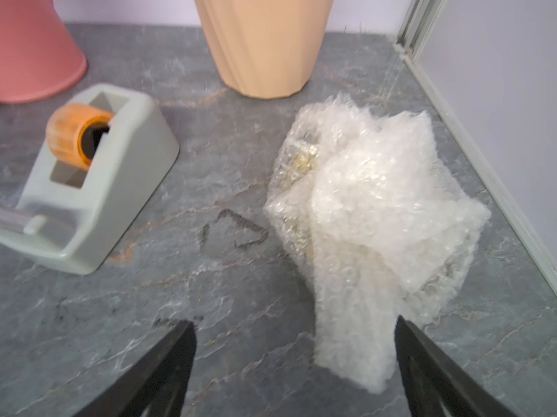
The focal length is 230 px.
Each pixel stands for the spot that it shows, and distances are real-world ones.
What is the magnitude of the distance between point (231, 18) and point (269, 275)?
0.186 m

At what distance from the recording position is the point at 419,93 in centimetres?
29.1

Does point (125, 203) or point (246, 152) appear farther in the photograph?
point (246, 152)

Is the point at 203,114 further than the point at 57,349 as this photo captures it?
Yes

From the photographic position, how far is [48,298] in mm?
155

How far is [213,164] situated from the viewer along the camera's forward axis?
0.704 feet

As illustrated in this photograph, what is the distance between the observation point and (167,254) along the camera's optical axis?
0.562ft

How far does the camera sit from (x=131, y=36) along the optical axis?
0.319 meters

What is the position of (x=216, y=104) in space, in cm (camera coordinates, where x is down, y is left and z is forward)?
(-10.5, 6.6, 25.6)

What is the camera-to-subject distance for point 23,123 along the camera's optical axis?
0.761 ft

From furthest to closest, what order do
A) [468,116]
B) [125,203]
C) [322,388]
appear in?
[468,116] → [125,203] → [322,388]

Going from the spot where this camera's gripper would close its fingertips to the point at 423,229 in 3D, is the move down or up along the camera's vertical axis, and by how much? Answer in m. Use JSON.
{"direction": "up", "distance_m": 0.037}

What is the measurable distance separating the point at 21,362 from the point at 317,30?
0.301 m

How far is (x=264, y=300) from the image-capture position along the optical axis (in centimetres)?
15.9

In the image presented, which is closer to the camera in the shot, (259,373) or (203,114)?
(259,373)

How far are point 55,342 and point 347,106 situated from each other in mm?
242

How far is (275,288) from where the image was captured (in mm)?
163

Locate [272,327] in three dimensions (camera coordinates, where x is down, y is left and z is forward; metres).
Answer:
(0.071, 0.003, 0.150)

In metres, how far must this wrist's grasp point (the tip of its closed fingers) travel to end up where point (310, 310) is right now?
0.065

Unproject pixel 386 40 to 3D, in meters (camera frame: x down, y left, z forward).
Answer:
(-0.244, -0.168, 0.352)

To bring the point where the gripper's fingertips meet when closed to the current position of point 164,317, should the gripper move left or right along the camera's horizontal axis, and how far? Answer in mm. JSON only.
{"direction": "left", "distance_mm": 77}

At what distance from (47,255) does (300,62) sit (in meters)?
0.237

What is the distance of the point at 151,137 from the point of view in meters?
0.177

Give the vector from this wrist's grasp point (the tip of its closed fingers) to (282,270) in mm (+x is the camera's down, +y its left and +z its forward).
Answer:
(-8, 2, 74)

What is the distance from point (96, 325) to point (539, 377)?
0.279 m

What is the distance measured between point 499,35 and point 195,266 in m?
0.399

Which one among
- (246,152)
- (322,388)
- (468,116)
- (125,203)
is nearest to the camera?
(322,388)
